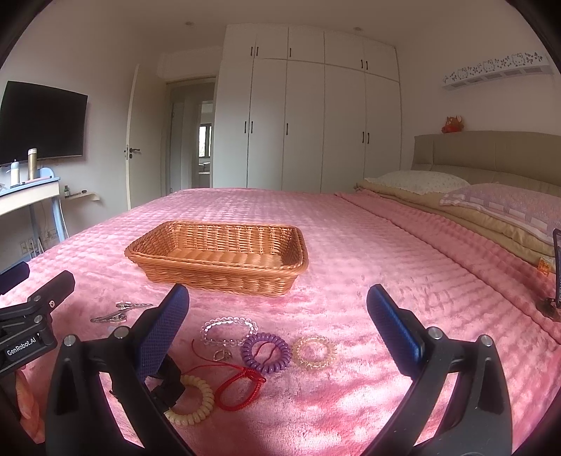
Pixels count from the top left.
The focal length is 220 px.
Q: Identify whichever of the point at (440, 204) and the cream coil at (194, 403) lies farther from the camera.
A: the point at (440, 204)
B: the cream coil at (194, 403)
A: A
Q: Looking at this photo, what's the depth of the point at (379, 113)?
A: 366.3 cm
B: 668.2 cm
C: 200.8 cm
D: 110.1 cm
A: C
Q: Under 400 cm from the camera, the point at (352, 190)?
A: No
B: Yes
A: B
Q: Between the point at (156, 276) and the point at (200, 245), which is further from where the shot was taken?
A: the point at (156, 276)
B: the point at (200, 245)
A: B
